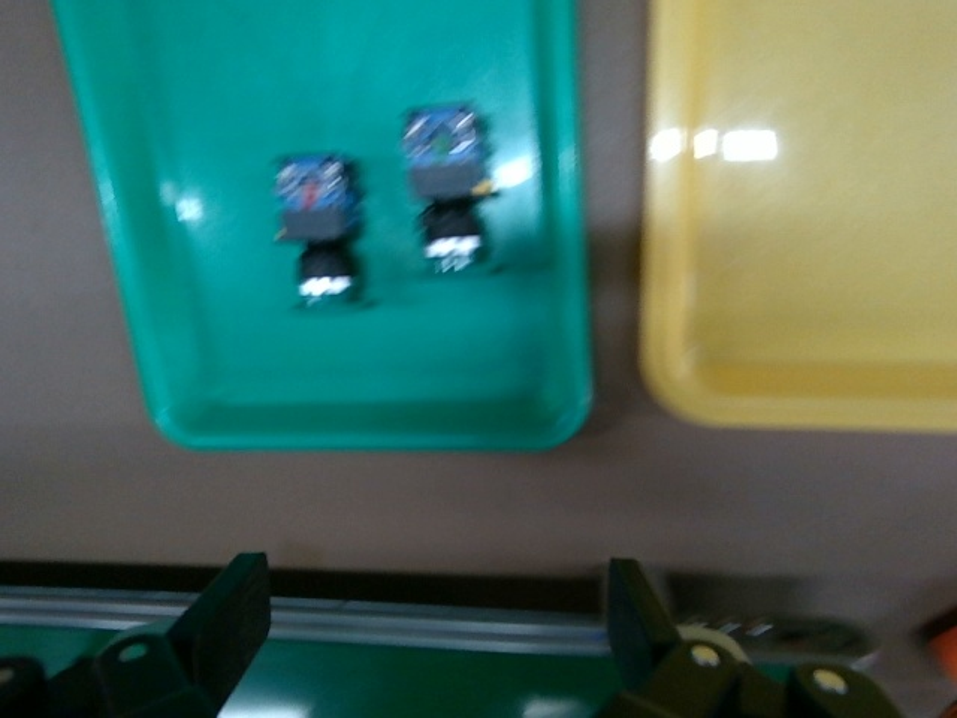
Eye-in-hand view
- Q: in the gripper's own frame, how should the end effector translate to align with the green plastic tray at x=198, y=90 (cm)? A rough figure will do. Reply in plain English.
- Before approaching the green plastic tray at x=198, y=90, the arm must first move 14 cm to the left and 19 cm up.
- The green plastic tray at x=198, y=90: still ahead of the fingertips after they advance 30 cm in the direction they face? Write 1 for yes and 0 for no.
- 0
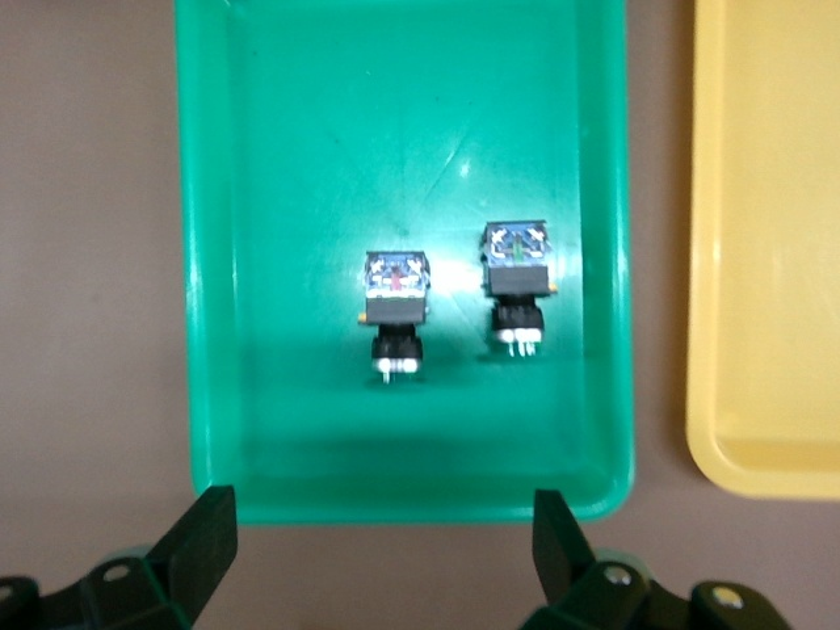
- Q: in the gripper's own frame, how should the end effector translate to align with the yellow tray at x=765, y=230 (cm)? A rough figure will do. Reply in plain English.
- Before approaching the yellow tray at x=765, y=230, the arm must first move 21 cm to the right and 9 cm up.
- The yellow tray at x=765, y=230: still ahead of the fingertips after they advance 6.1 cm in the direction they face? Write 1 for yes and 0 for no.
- 1
